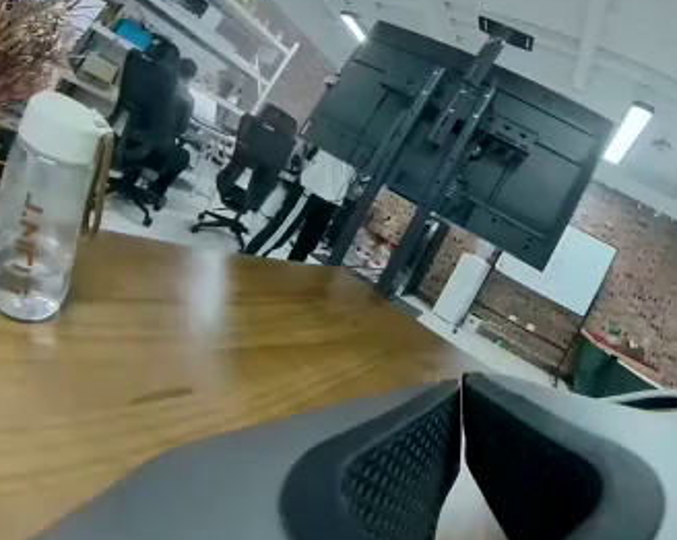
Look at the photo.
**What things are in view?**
Bottle, table, office chairs, people, screen on a stand, whiteboard, gripper

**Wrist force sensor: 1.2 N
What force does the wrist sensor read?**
The wrist force sensor reads 1.2 N.

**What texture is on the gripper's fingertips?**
The black fingertips have a grid of small raised bumps or dimples.

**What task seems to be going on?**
No clear task; the gripper is empty

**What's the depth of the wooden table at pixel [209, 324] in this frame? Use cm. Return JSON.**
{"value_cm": 35.8}

